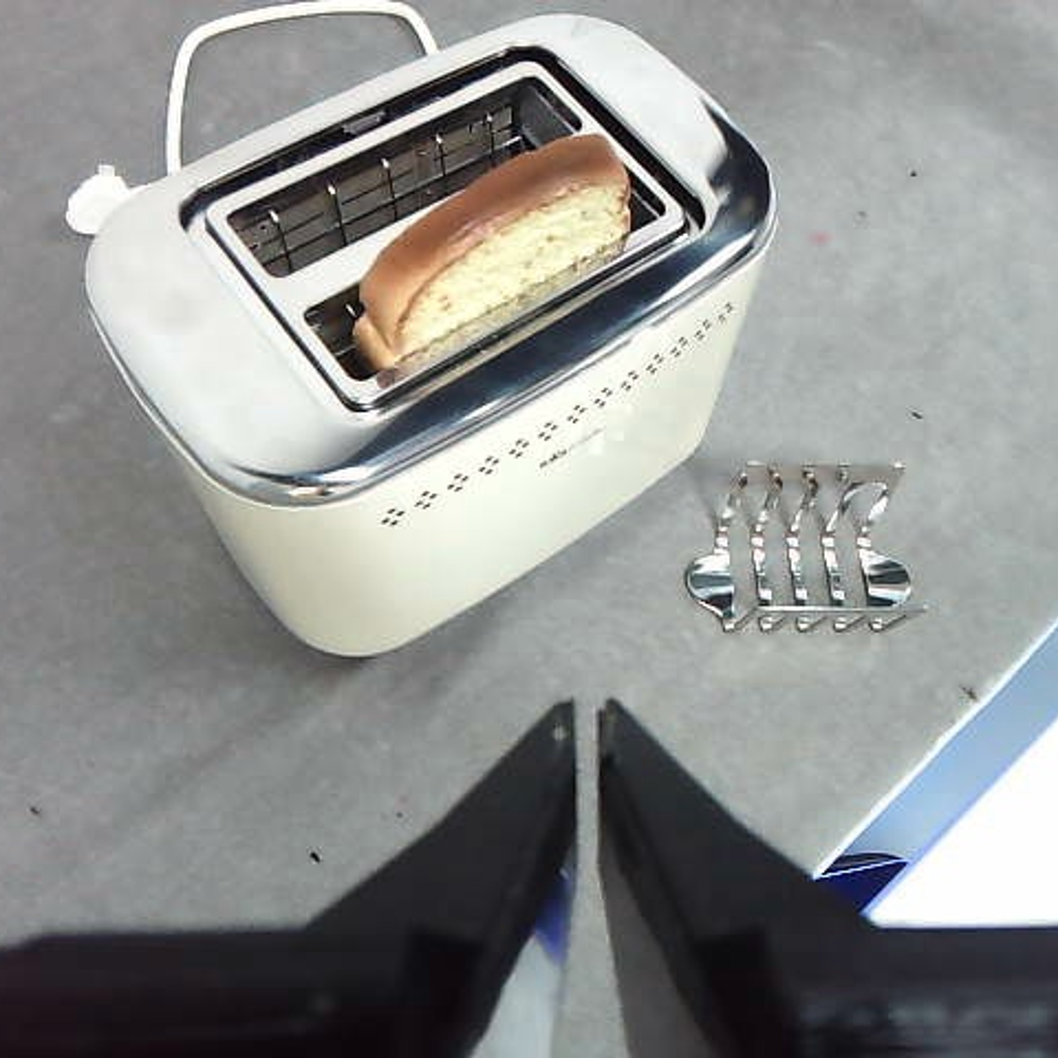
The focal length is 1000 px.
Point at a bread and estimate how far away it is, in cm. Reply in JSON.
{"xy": [538, 219], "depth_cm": 32.3}
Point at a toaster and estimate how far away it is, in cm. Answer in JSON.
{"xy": [378, 501], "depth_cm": 33.7}
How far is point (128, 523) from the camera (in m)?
0.508
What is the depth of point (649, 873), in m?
0.088
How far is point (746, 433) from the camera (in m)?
0.558
